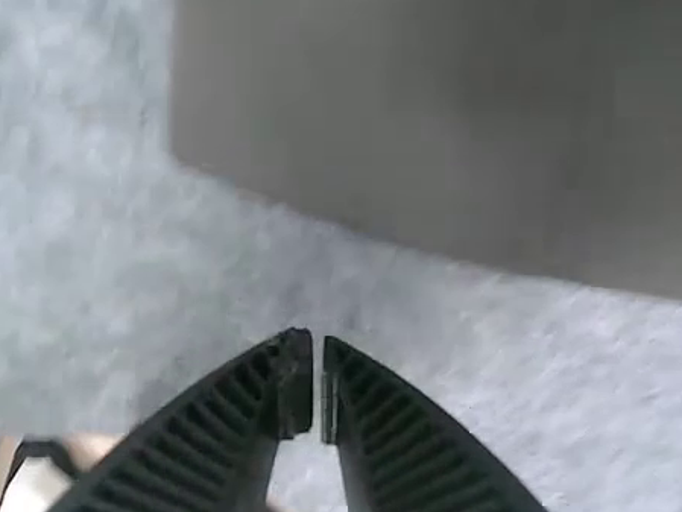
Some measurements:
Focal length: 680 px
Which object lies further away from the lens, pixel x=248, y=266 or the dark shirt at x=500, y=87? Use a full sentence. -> Comparing how far pixel x=248, y=266 and the dark shirt at x=500, y=87 are from the camera, the farther is pixel x=248, y=266.
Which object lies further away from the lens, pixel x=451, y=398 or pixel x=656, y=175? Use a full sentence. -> Comparing how far pixel x=451, y=398 and pixel x=656, y=175 are from the camera, the farther is pixel x=451, y=398.
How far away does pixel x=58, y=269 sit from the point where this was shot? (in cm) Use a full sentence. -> Measured from the camera, pixel x=58, y=269 is 23.0 centimeters away.
